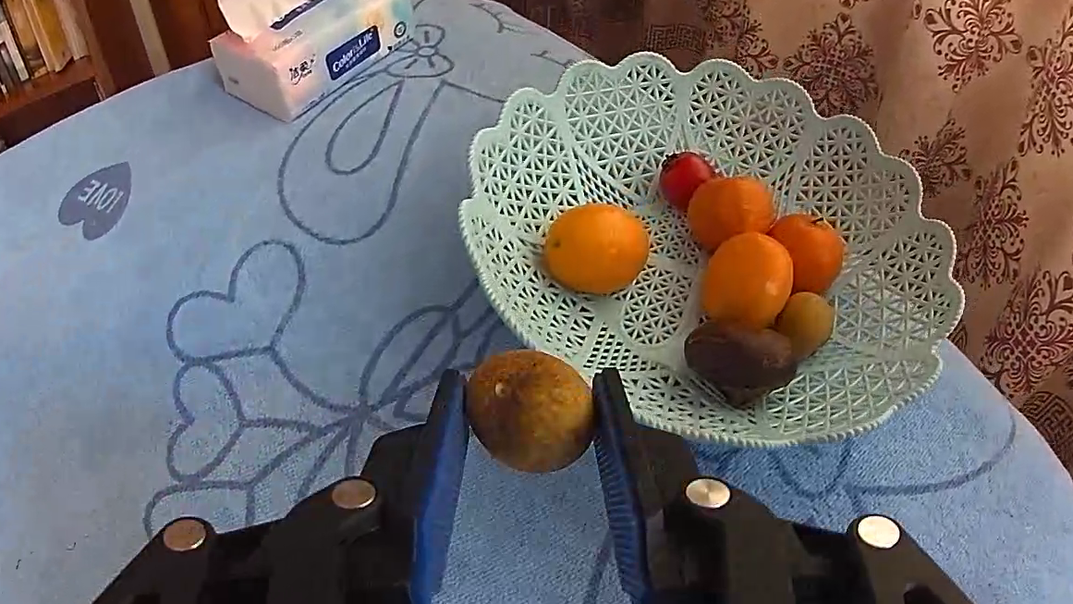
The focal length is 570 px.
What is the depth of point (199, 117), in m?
0.352
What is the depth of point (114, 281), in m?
0.247
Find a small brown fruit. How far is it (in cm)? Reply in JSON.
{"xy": [527, 400], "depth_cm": 10.5}
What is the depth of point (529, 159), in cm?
26.1
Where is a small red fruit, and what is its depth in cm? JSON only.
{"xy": [686, 170], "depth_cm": 27.1}
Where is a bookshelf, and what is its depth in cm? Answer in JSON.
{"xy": [111, 57], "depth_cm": 88.5}
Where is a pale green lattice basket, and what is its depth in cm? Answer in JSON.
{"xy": [589, 141], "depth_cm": 28.4}
